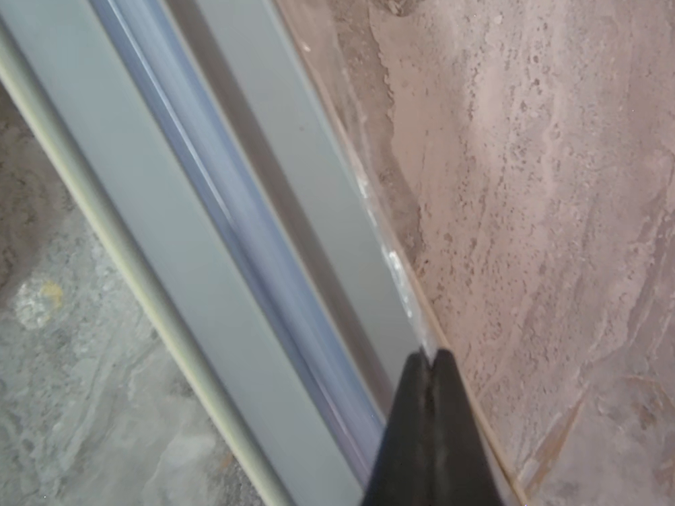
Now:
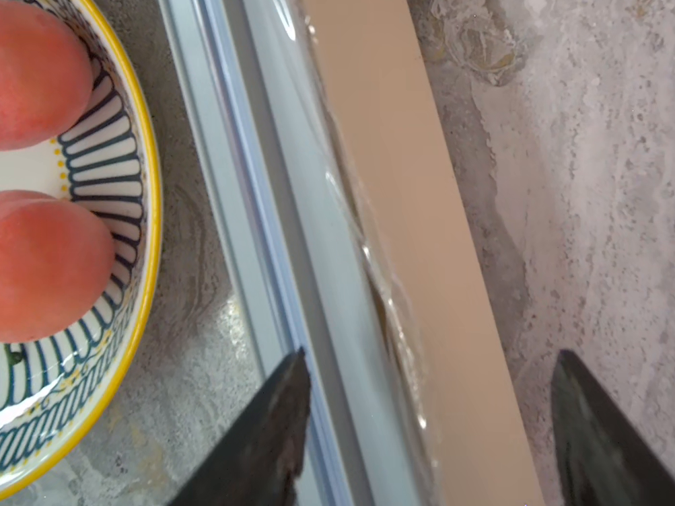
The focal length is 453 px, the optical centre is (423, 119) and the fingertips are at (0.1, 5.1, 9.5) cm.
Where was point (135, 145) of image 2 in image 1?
out of view
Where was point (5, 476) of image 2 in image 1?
out of view
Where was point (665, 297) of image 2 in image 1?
[545, 232]
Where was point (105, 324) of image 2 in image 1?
out of view
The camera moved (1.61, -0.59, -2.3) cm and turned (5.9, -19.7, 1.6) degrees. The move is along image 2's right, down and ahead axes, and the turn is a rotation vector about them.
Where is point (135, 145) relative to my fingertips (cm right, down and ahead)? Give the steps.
In image 1: out of view, so can't triangulate
Depth by eye ~ 17.7 cm
Right of the camera = (x - centre x) * depth / focal length = (135 - 423) * 17.7 / 453 = -11.3 cm
Down from the camera = (y - centre y) * depth / focal length = (145 - 119) * 17.7 / 453 = 1.0 cm
From the fingertips = (right, down, depth) - fingertips = (-11.3, 1.0, 17.7) - (0.1, 5.1, 9.5) = (-11.4, -4.1, 8.2) cm
Would the fingertips close on that exact spot? no
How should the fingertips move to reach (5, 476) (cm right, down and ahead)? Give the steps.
In image 1: out of view, so can't triangulate
Depth by eye ~ 15.8 cm
Right of the camera ~ -14.6 cm
Down from the camera ~ 11.6 cm
From the fingertips = (right, down, depth) - fingertips = (-14.6, 11.6, 15.8) - (0.1, 5.1, 9.5) = (-14.7, 6.5, 6.3) cm
Would the fingertips close on that exact spot? no
